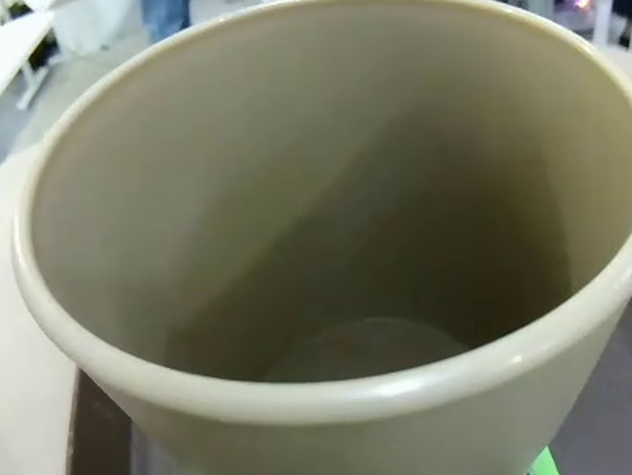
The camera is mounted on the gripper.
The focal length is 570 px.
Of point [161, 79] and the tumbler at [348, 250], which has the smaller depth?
I'd say point [161, 79].
